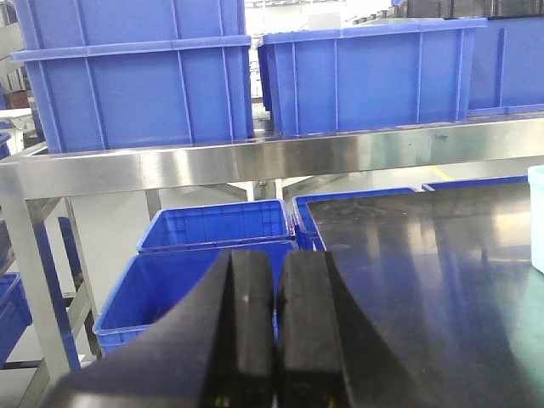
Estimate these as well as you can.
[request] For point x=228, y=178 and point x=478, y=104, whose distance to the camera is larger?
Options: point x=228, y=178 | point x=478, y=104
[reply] point x=478, y=104
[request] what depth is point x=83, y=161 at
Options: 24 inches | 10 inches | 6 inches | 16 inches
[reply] 24 inches
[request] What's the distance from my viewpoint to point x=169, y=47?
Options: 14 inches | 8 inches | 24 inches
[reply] 24 inches
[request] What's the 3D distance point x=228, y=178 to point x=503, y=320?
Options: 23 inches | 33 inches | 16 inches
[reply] 16 inches
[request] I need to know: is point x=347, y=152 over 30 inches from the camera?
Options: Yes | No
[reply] No
